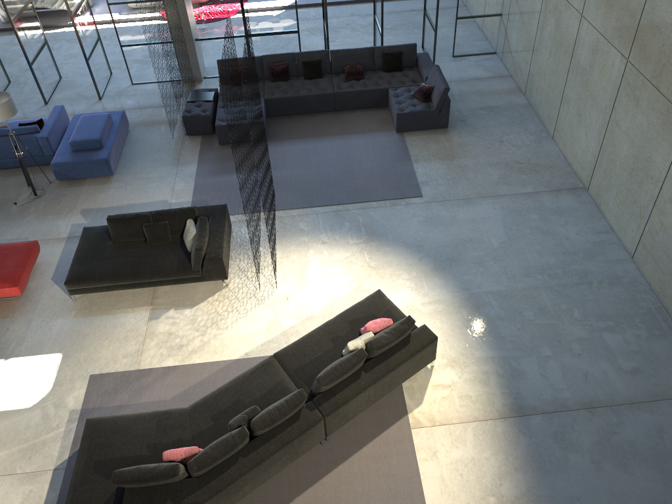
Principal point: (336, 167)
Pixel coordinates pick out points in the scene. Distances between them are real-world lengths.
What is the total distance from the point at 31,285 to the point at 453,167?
21.5ft

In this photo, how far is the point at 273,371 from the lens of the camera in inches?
248

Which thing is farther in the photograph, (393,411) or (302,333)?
(302,333)

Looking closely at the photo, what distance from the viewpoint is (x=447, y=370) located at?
6663mm

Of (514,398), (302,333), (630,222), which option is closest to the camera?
(514,398)

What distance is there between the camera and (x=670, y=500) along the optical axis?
217 inches

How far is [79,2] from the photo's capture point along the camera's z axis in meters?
11.0

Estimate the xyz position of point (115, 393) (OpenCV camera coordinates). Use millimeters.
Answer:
(-2527, 2589, 6610)

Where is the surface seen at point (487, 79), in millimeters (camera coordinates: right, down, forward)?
(3057, -1781, 11638)

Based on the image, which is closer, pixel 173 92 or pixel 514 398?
pixel 514 398

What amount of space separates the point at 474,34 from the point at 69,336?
9.37 metres

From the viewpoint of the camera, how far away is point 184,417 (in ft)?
19.4

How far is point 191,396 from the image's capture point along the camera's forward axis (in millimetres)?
6538

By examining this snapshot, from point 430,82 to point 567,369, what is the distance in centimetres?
552

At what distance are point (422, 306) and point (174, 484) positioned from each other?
3.51 m

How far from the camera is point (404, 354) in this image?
6.21m

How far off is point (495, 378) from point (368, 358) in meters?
1.52

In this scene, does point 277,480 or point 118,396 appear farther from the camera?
point 118,396

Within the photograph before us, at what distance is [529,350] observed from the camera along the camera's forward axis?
6819mm

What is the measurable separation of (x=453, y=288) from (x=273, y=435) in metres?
3.11

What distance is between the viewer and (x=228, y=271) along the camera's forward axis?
7.98 m

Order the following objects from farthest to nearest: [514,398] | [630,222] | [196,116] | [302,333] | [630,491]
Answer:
1. [196,116]
2. [630,222]
3. [302,333]
4. [514,398]
5. [630,491]

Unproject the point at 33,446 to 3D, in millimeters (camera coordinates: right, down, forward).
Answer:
(-3242, 2990, 6177)
